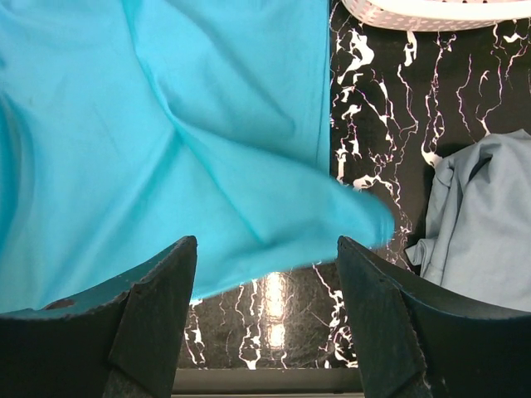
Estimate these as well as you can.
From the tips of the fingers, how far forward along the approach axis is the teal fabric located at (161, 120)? Approximately 0.199 metres.
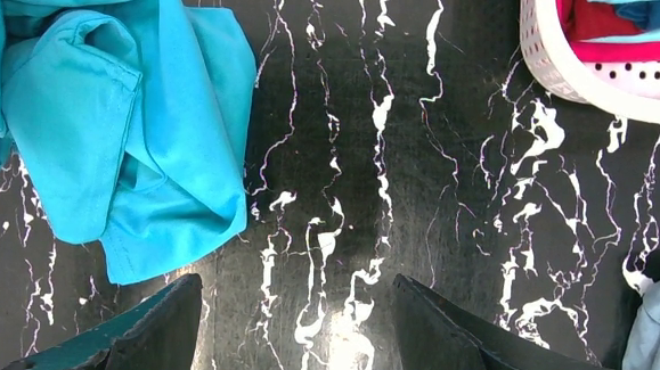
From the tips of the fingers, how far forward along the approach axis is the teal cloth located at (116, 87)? Approximately 0.175 metres.
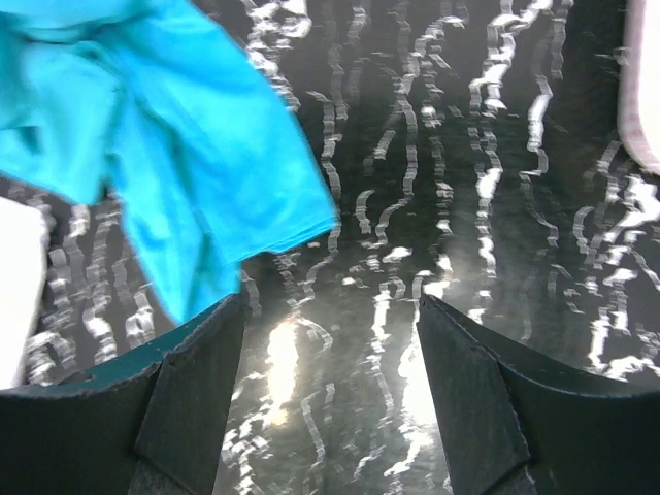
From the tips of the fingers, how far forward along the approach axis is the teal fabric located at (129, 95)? Approximately 0.285 metres.
